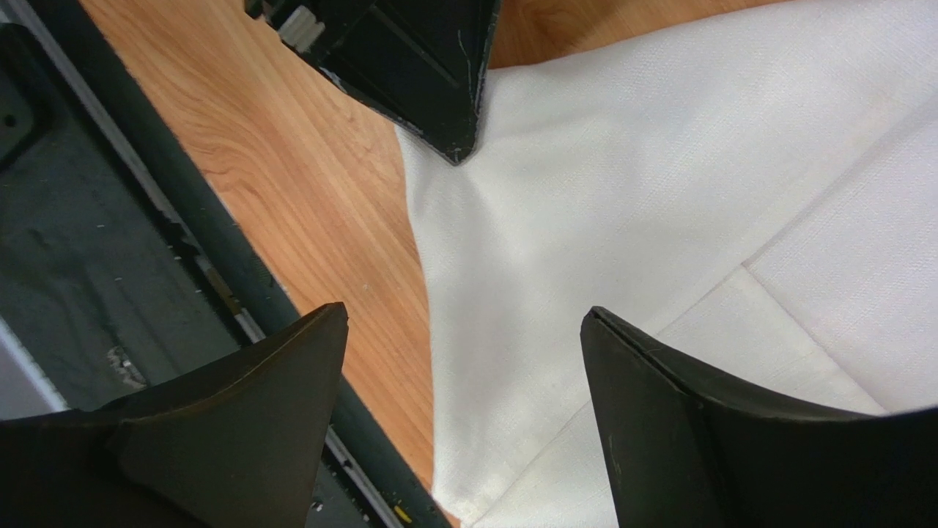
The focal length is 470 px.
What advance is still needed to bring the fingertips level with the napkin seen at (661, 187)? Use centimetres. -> approximately 7 cm
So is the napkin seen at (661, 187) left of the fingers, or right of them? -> right
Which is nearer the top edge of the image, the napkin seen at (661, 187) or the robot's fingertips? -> the napkin seen at (661, 187)
